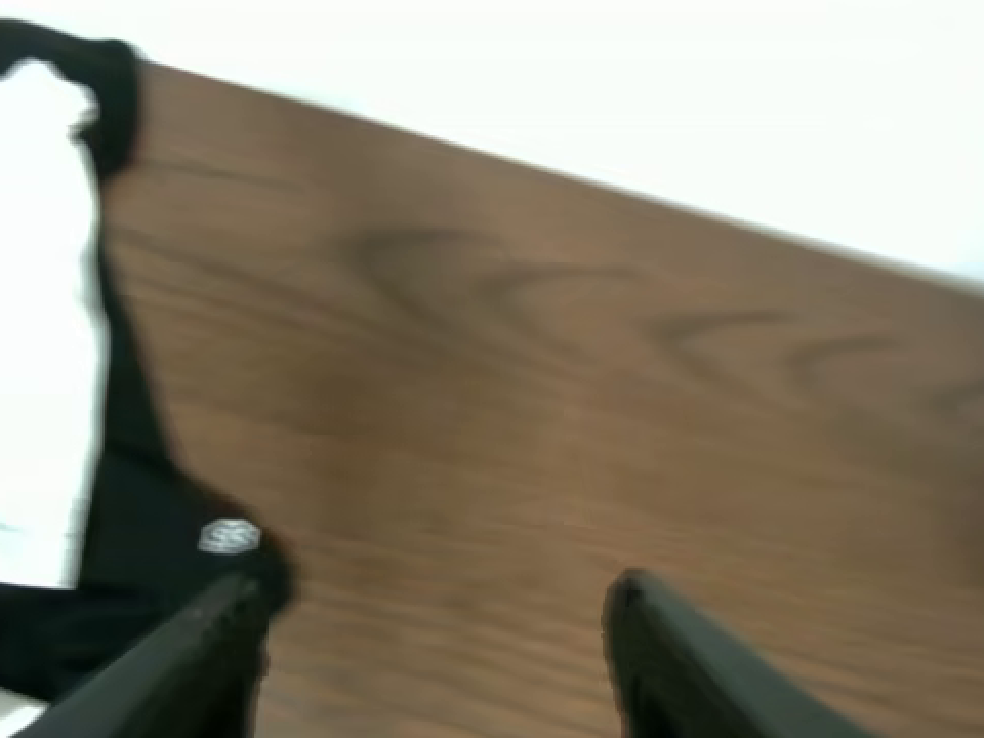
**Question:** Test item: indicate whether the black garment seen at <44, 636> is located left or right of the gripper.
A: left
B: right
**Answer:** A: left

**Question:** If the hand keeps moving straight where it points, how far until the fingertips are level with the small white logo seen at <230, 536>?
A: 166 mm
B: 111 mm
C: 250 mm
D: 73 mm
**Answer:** A: 166 mm

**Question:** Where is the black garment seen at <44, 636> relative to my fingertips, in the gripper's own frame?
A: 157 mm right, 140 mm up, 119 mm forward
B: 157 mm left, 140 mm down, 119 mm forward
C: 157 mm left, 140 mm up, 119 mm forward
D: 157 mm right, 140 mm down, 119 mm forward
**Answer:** B: 157 mm left, 140 mm down, 119 mm forward

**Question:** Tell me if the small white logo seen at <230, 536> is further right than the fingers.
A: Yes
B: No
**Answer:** B: No

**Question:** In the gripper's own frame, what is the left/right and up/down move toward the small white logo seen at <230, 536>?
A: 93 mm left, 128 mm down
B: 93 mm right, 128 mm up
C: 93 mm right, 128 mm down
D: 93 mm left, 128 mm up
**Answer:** A: 93 mm left, 128 mm down

